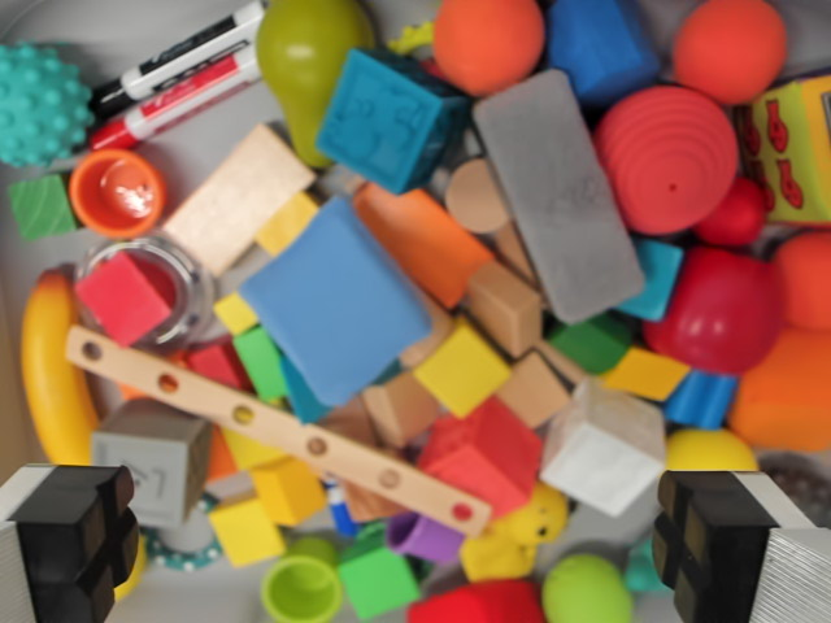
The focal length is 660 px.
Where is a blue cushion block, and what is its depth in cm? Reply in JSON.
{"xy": [333, 299], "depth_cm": 35.0}
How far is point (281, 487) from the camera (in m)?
0.430
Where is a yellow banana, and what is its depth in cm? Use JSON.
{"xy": [61, 409], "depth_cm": 41.8}
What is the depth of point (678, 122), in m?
0.354
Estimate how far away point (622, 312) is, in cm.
43.7
